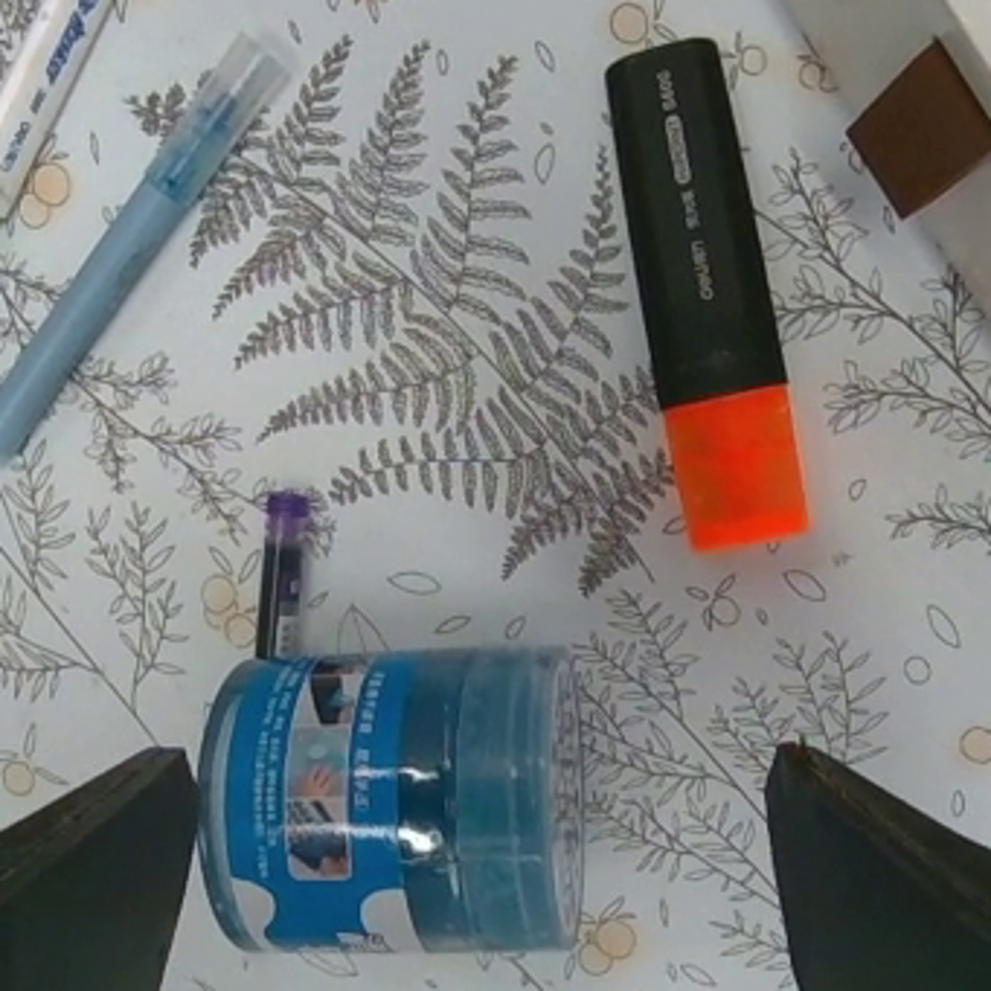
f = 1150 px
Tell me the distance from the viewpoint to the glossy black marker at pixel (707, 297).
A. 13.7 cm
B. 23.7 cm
B. 23.7 cm
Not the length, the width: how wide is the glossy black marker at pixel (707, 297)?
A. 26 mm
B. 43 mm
A. 26 mm
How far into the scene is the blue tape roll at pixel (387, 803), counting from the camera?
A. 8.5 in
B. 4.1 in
A. 8.5 in
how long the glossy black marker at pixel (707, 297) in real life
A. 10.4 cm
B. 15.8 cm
A. 10.4 cm
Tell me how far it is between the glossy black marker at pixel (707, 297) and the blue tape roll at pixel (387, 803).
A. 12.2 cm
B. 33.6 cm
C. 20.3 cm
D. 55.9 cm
A. 12.2 cm
